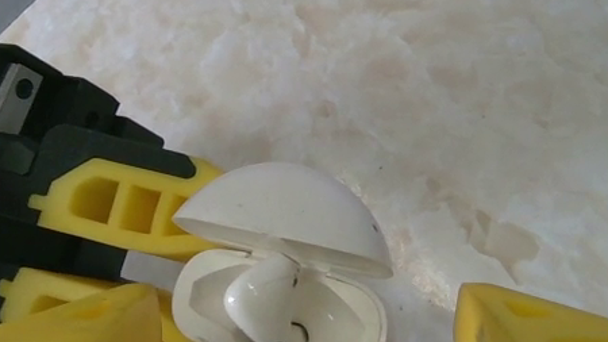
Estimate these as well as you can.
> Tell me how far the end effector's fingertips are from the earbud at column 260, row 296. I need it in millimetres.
18 mm
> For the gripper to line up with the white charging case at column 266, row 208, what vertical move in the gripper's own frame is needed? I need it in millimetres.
up 12 mm
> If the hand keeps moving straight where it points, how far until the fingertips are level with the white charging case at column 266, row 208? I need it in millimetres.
14 mm
